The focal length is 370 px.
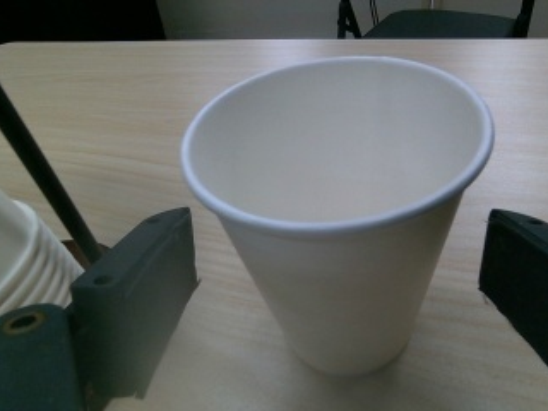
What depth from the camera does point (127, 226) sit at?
0.218 m

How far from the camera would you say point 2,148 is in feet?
1.032

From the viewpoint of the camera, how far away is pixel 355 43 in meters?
0.371

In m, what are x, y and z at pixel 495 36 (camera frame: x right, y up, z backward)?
(0.526, 0.400, -0.835)

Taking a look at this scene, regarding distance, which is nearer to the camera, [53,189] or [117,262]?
[117,262]

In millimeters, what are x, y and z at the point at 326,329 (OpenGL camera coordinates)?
(15, -35, -105)

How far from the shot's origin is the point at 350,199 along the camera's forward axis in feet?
0.456

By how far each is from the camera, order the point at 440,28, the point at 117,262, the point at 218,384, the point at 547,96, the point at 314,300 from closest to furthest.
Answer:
the point at 117,262
the point at 314,300
the point at 218,384
the point at 547,96
the point at 440,28

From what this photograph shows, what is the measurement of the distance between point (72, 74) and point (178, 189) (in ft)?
0.901

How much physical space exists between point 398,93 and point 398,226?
0.194ft

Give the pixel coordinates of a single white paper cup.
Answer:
[345, 214]

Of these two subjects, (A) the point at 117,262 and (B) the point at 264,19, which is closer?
(A) the point at 117,262

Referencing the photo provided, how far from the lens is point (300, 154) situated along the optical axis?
13.0 cm

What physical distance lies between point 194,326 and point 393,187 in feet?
0.328

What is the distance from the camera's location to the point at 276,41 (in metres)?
0.403

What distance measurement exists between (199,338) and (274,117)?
95mm

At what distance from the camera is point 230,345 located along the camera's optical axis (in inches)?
5.95

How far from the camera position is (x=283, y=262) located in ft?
0.271
